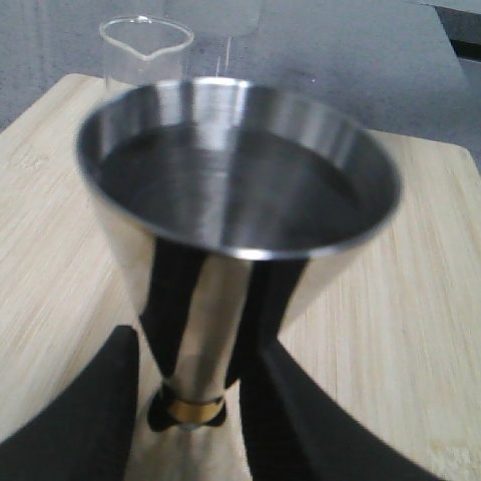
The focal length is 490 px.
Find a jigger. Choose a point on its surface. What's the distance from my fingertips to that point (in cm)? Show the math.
Where the fingertips would meet: pixel (192, 360), depth ≈ 11.6 cm
Jigger: pixel (238, 192), depth ≈ 9.8 cm
Ahead = object depth - fingertip depth = 9.8 - 11.6 = -1.8 cm
Right of the fingertips ≈ 0.9 cm
Down from the fingertips ≈ -3.8 cm
Straight-line distance = sqrt(ahead^2 + right^2 + down^2) = sqrt((-1.8)^2 + 0.9^2 + (-3.8)^2) = 4.3 cm
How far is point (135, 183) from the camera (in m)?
0.091
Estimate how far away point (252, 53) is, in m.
0.469
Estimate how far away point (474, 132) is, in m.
0.386
